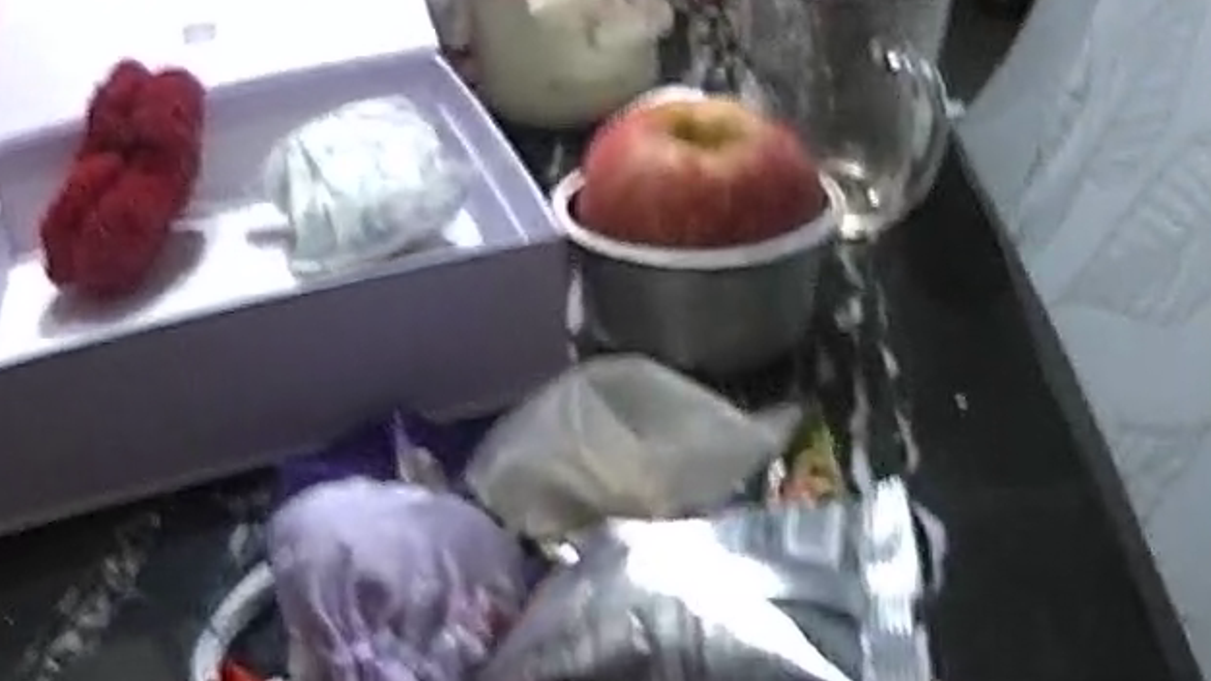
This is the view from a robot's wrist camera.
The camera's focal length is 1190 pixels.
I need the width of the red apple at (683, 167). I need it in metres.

around 0.074 metres

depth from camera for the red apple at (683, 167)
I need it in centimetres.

around 35.2 centimetres

